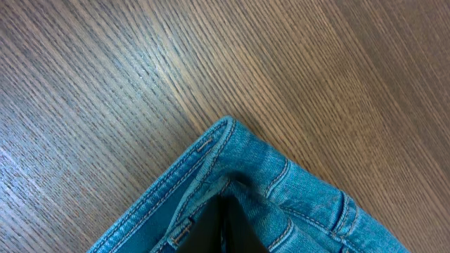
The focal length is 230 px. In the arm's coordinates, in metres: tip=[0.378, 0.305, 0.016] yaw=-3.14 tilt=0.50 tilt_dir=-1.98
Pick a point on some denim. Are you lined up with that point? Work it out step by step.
Denim: at (306, 218)
Going straight down, the gripper lands at: (217, 198)
Gap right in the picture: about 0.049 m
Gap up in the picture: about -0.014 m
Picture right, in the arm's axes = (cos(yaw), sin(yaw)) = (cos(-3.14), sin(-3.14)) = (-1.000, -0.002)
Picture up, in the arm's axes = (-sin(yaw), cos(yaw)) = (0.002, -1.000)
Move = gap right * picture right + gap up * picture up = 0.049 * (-1.000, -0.002) + (-0.014) * (0.002, -1.000) = (-0.049, 0.014) m
Goal = tip + move = (0.378, 0.305) + (-0.049, 0.014) = (0.329, 0.319) m
Distance to move = sqrt((-0.049)^2 + 0.014^2) = 0.051 m
Lined up (within 0.02 m)? 0.051 >= 0.02, so no
